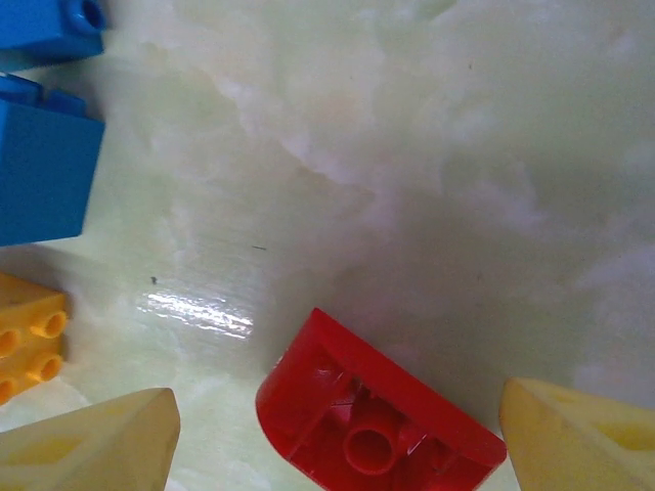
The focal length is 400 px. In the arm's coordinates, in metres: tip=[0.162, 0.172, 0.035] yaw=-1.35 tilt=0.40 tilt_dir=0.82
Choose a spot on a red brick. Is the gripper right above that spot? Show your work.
Red brick: at (368, 419)
Going straight down, the gripper lands at: (341, 394)
Error right in the picture ≈ 0.006 m
Error up in the picture ≈ -0.006 m
Picture right, in the arm's axes = (cos(yaw), sin(yaw)) = (cos(-1.35), sin(-1.35)) = (0.219, -0.976)
Picture up, in the arm's axes = (-sin(yaw), cos(yaw)) = (0.976, 0.219)
Move = error right × picture right + error up × picture up = 0.006 × (0.219, -0.976) + (-0.006) × (0.976, 0.219) = (-0.005, -0.007) m
New position = tip + move = (0.162, 0.172) + (-0.005, -0.007) = (0.157, 0.165) m
Distance to move = √((-0.005)² + (-0.007)²) = 0.009 m
Lined up (within 0.02 m)? 0.009 < 0.02, so yes
